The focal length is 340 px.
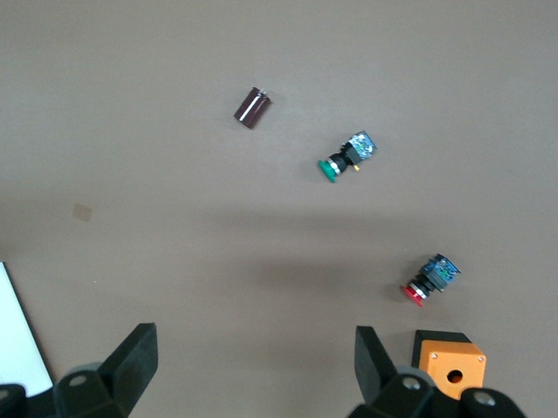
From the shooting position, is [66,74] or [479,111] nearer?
[479,111]

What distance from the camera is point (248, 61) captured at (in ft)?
1.595

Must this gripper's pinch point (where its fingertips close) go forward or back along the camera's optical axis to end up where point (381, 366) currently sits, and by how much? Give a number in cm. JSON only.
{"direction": "back", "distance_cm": 4.9}

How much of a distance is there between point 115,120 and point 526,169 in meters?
0.613

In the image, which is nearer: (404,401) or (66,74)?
(404,401)

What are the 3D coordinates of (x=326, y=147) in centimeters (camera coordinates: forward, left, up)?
(49.7, -6.7, 9.2)

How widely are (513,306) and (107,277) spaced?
64.6 centimetres

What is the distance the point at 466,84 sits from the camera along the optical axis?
470mm

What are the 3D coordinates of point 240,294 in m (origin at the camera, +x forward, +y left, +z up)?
(0.541, 0.066, -0.136)

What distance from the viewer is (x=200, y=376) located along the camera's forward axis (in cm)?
56.8

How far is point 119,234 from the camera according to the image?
0.540 m

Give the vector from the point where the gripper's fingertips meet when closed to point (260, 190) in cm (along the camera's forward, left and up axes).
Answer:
(34.9, 2.1, 9.0)

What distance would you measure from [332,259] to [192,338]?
0.880ft

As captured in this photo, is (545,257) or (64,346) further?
(64,346)

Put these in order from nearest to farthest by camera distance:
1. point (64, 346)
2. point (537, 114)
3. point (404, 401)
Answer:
point (404, 401), point (537, 114), point (64, 346)

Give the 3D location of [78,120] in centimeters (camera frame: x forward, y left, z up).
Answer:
(51.7, 31.2, 13.9)

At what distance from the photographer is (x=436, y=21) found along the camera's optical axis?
46.1 centimetres

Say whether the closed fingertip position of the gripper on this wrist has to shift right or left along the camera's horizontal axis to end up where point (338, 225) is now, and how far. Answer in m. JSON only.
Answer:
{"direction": "right", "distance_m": 0.098}

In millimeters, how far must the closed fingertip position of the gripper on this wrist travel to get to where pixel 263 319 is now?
399

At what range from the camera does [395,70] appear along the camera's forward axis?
474 mm

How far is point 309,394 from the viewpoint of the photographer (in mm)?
560

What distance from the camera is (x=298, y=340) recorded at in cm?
54.7

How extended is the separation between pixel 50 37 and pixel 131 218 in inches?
11.61

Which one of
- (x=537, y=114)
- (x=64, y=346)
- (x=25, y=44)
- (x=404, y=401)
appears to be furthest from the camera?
(x=64, y=346)

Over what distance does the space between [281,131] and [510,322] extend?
460 mm

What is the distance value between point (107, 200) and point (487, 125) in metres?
0.582

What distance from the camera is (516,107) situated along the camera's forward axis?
1.543ft
